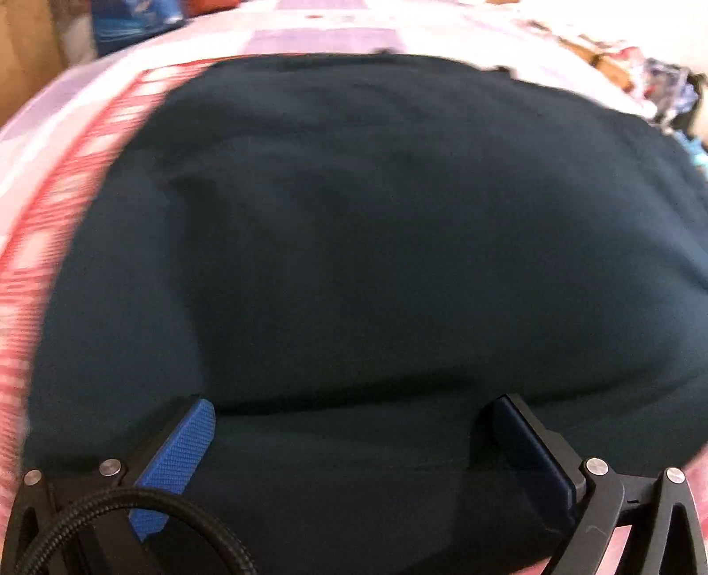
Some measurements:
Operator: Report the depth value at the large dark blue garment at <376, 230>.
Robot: 12.2 cm
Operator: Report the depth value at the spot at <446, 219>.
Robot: 12.2 cm
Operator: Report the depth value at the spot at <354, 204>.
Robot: 12.5 cm
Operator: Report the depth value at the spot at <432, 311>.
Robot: 11.2 cm
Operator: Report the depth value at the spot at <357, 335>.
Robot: 11.1 cm
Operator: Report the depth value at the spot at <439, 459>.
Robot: 9.2 cm
